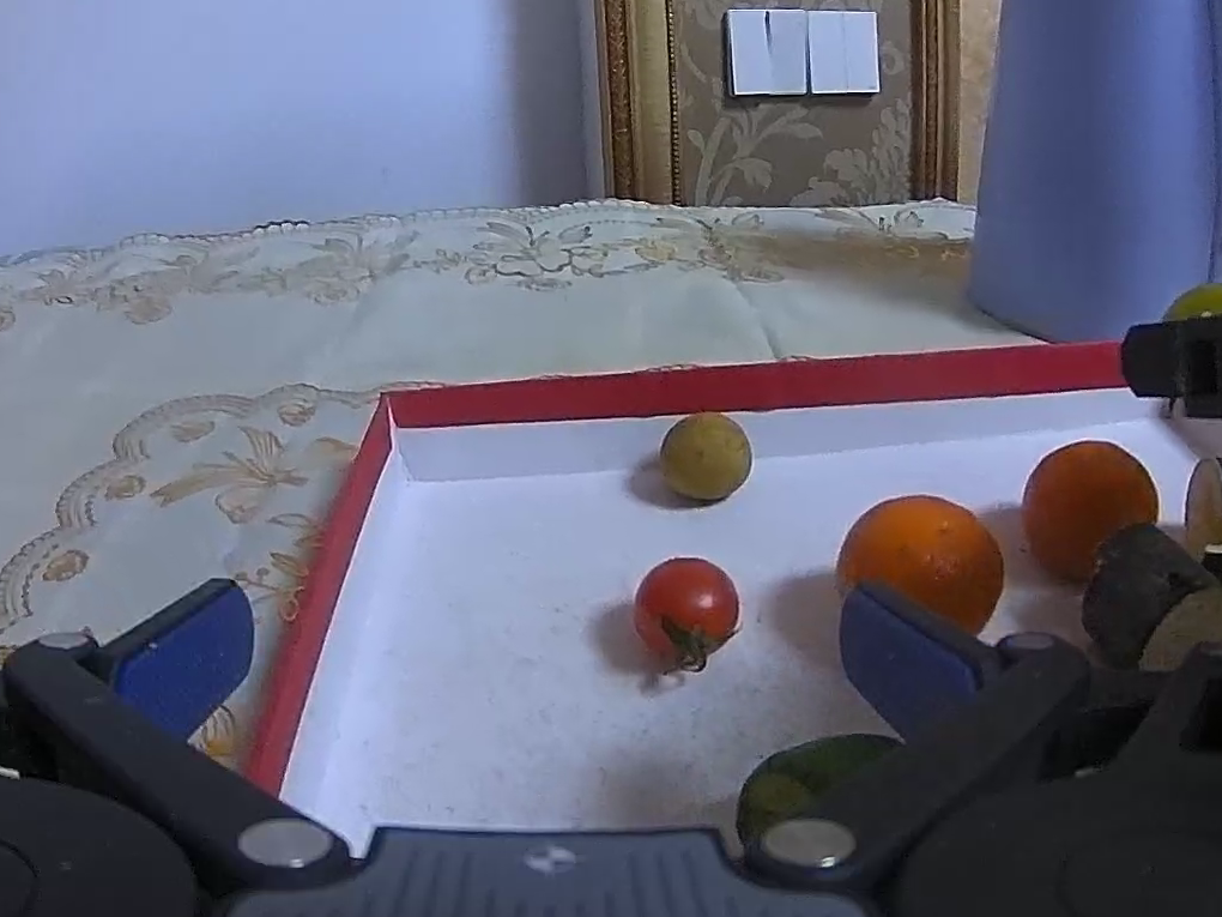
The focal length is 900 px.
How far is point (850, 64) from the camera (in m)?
0.871
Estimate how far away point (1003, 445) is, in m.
0.298
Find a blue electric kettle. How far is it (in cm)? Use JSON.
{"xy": [1115, 198], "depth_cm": 35.1}
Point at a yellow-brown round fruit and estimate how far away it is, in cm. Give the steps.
Pixel: (703, 452)
Endpoints: (673, 489), (737, 424)
Size in pixels = √((737 - 673)² + (489 - 424)²) = 91 px
Actual size ≈ 2.9 cm
Distance = focal length · actual size / size in pixels = 900 · 2.9 / 91 = 28.7 cm
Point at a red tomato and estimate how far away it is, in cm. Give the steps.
Pixel: (683, 604)
Endpoints: (648, 647), (723, 572)
Size in pixels = √((723 - 648)² + (647 - 572)²) = 106 px
Actual size ≈ 2.7 cm
Distance = focal length · actual size / size in pixels = 900 · 2.7 / 106 = 22.9 cm
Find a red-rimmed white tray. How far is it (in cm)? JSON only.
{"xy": [457, 674], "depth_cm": 22.2}
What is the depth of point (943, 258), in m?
0.518
